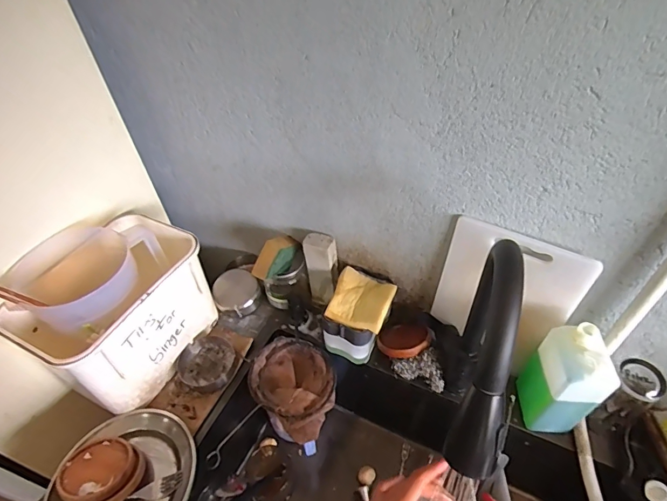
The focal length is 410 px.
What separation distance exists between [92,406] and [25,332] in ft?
0.76

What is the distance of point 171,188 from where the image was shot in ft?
2.86

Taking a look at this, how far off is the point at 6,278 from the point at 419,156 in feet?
2.08

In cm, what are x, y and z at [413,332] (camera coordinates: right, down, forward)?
(15.7, 16.0, 79.8)

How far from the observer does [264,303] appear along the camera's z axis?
33.87 inches

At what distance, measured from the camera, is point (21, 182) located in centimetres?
85.3

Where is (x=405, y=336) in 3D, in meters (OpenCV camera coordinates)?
(0.142, 0.167, 0.796)

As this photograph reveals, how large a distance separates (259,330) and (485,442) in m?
0.53

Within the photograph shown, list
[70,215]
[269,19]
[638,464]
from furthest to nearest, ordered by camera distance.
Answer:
[70,215] → [638,464] → [269,19]

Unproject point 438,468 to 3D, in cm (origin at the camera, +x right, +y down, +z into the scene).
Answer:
(12.4, 25.8, 48.0)

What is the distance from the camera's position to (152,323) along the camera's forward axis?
2.152 feet

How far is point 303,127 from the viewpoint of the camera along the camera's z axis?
0.61 meters

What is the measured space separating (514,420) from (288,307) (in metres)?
0.45

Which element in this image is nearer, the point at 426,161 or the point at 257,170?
the point at 426,161

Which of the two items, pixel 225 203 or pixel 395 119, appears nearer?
pixel 395 119

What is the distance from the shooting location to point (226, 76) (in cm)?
62.1

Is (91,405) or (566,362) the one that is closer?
(566,362)

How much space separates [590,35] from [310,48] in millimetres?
312

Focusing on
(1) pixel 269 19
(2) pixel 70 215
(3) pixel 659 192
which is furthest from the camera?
(2) pixel 70 215

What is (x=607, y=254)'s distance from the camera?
531mm

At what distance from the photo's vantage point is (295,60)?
0.54 meters

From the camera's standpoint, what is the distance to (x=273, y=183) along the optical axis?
0.75m

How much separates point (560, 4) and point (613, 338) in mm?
455
